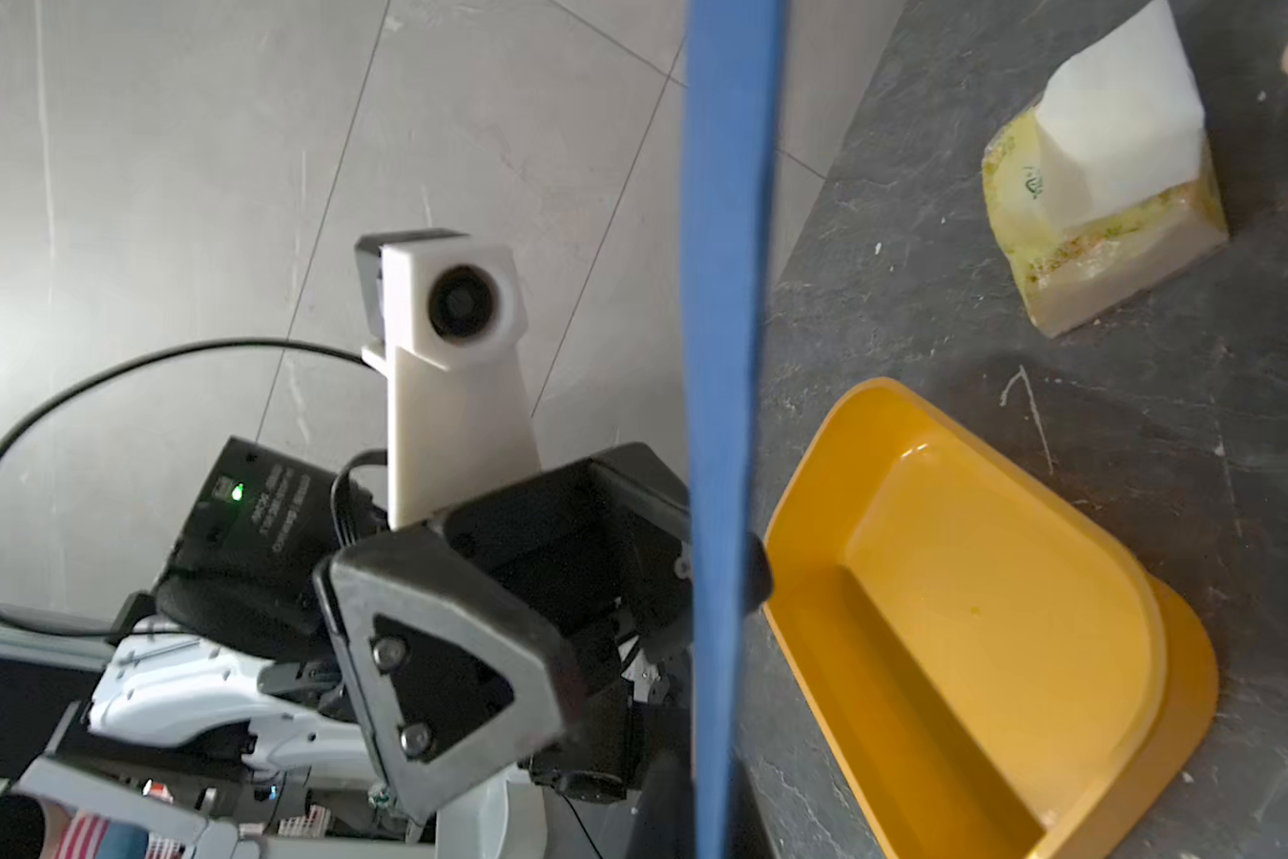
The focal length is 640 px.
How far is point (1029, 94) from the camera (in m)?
0.447
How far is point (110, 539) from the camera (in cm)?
65.5
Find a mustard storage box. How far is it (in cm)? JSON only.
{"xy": [967, 637], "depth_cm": 36.1}
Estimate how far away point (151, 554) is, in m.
0.671
